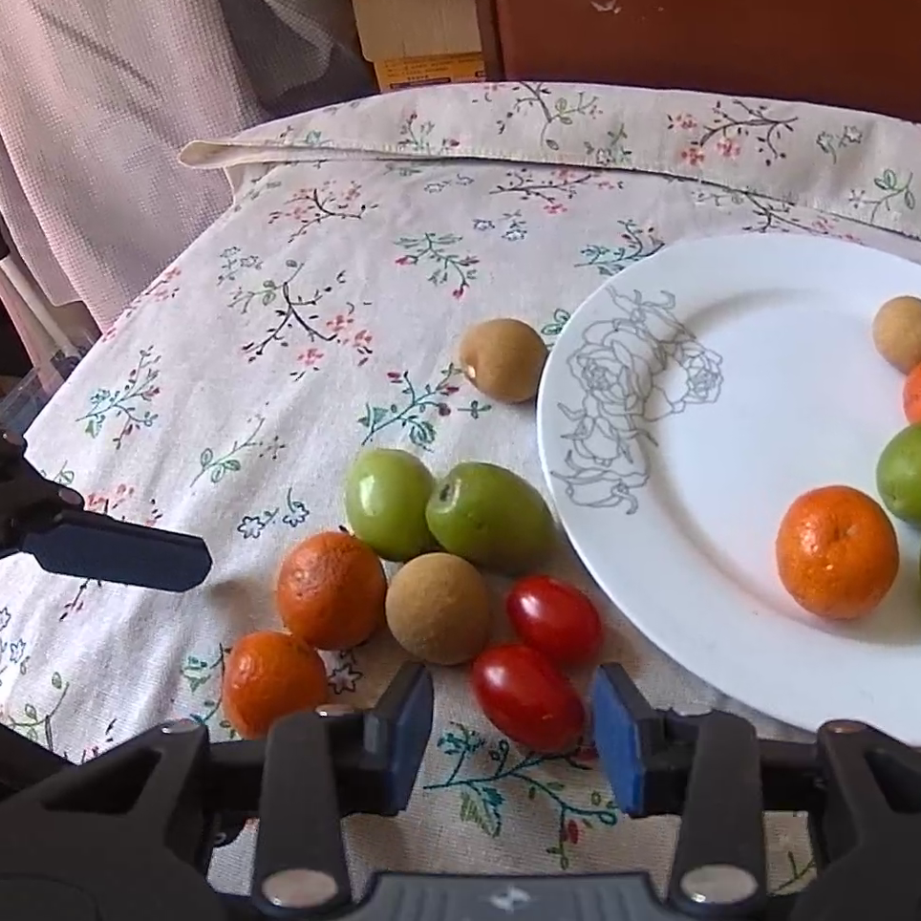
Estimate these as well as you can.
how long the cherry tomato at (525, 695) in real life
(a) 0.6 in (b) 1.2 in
b
